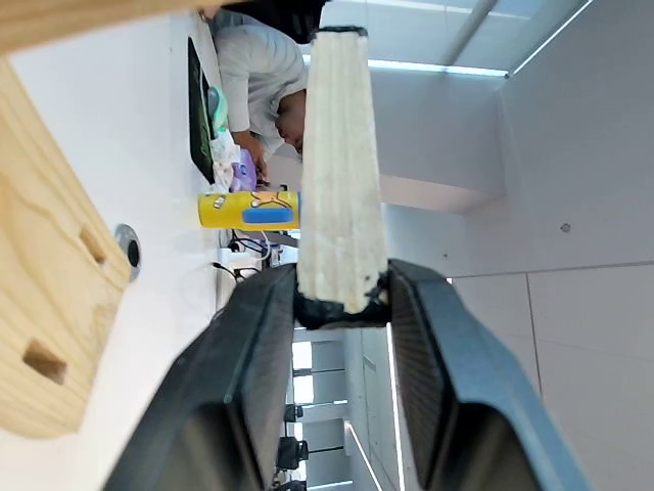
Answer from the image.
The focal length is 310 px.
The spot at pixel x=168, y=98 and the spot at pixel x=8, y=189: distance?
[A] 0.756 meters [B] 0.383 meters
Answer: B
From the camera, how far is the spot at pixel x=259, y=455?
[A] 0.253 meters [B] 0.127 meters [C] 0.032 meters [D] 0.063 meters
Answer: D
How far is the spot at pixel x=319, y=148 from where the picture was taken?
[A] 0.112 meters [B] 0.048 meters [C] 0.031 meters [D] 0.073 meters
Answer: A
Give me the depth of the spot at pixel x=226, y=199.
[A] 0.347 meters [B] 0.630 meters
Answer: B
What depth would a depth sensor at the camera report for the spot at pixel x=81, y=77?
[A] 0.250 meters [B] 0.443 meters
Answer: A
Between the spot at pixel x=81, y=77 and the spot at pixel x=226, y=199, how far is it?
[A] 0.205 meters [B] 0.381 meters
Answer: B
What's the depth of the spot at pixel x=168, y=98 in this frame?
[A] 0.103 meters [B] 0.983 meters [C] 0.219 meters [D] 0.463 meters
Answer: D
